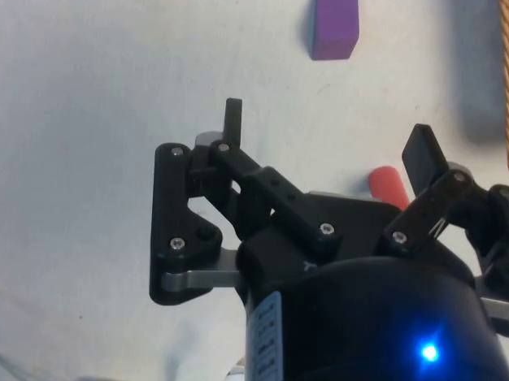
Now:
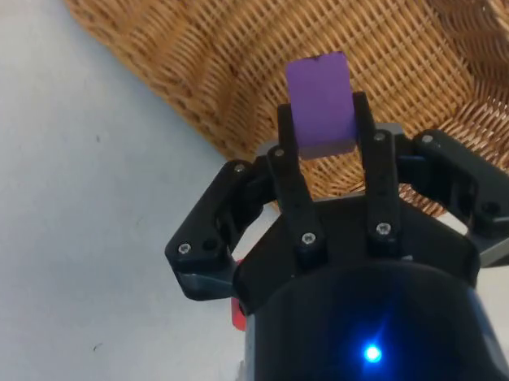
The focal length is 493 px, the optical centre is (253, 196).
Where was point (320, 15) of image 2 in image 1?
out of view
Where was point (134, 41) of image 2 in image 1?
out of view
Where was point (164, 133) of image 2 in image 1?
out of view
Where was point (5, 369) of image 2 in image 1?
[93, 194]
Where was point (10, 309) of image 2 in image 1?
[141, 126]
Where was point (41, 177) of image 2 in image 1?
out of view
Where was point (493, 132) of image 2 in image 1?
out of view
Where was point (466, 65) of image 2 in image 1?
out of view
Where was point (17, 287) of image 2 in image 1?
[164, 103]
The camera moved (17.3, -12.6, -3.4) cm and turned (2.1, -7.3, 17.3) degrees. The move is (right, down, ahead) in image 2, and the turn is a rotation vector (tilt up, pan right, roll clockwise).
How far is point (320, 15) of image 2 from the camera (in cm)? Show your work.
In image 1: out of view, so can't triangulate
Depth ≈ 32.0 cm
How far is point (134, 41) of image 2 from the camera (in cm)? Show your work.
In image 1: out of view, so can't triangulate
Depth ≈ 27.7 cm
